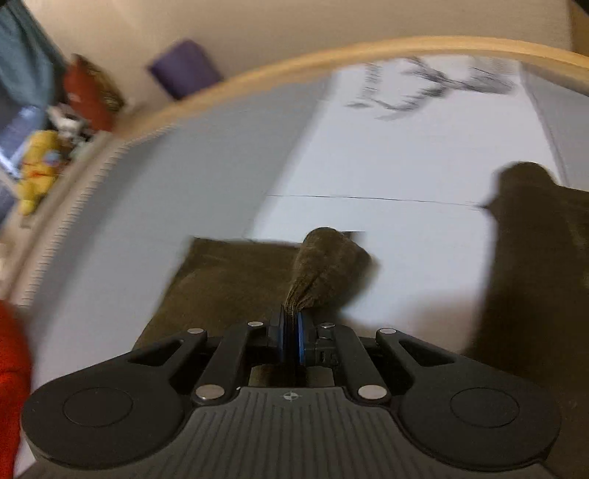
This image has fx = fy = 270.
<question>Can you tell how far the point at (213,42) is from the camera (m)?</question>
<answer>0.760 meters</answer>
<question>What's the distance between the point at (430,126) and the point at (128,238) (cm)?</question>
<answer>49.1 centimeters</answer>
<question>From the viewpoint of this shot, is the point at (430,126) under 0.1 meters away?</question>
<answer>no</answer>
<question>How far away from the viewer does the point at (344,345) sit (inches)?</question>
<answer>3.3 inches</answer>
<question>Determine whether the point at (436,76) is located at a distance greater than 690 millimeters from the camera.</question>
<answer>no</answer>
